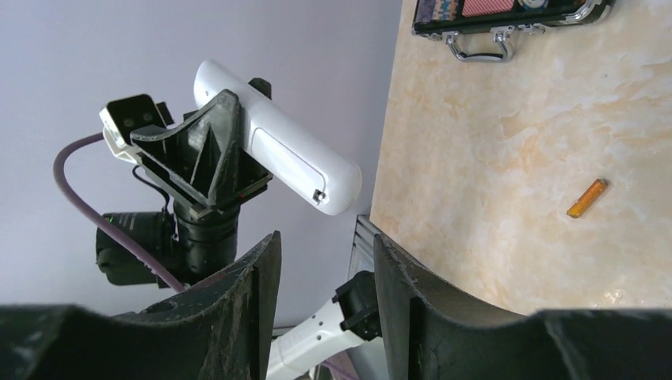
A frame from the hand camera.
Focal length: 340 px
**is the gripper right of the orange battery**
No.

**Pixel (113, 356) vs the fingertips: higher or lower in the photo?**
In the photo, pixel (113, 356) appears lower than the fingertips.

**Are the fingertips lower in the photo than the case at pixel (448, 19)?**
Yes.

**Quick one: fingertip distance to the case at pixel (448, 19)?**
Distance is 44 cm.

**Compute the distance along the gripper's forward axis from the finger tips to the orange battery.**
Something like 12 cm.

